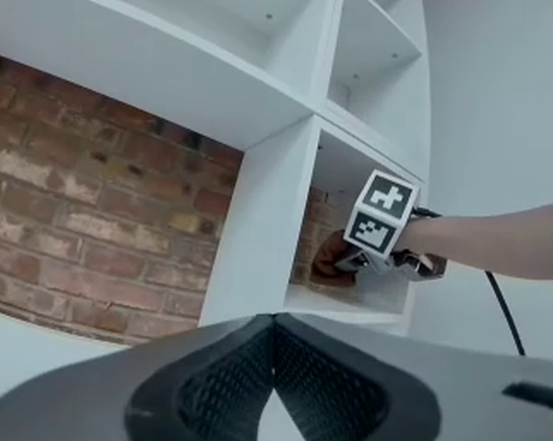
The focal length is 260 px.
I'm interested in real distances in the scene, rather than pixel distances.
the point at column 330, row 11 / the point at column 119, row 235 distance: 564 millimeters
the point at column 401, row 7 / the point at column 445, row 337 distance: 958 millimeters
the point at column 373, row 134 / the point at column 318, row 277 distance: 271 millimeters
camera-to-point at column 445, row 337 distance: 637 millimeters
distance from camera to the point at column 330, row 11: 340 millimeters
far object the point at column 318, row 277 vs the point at column 373, row 134: the point at column 318, row 277
closer: the point at column 119, row 235 or the point at column 388, row 380: the point at column 388, row 380
